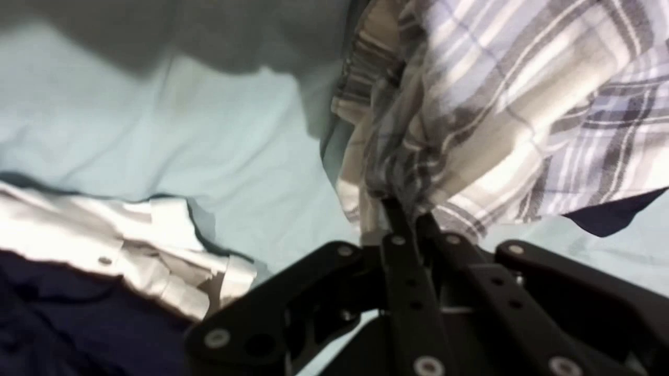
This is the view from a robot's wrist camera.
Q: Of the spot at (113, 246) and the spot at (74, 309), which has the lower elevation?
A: spot at (113, 246)
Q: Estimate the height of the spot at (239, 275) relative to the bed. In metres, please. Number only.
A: 0.022
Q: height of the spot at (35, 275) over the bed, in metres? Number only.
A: 0.041
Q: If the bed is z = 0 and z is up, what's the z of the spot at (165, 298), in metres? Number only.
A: 0.054
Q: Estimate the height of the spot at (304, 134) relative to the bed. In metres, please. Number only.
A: 0.000
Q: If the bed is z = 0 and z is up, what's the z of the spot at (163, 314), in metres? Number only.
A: 0.065
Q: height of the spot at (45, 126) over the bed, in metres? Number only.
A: 0.000
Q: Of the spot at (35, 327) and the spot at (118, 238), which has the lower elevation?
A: spot at (118, 238)
